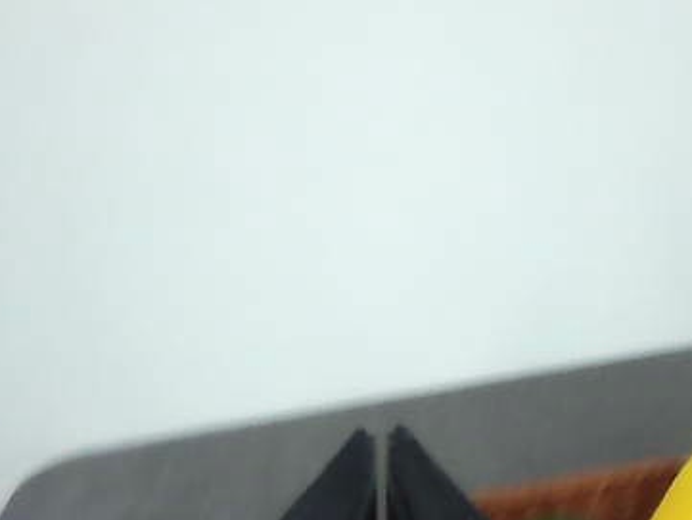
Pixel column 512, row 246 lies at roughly 0.77 meters from the camera.
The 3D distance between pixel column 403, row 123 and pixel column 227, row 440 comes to 0.32 meters.
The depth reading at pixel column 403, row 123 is 0.73 meters.
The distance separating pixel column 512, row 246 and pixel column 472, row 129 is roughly 0.11 meters.
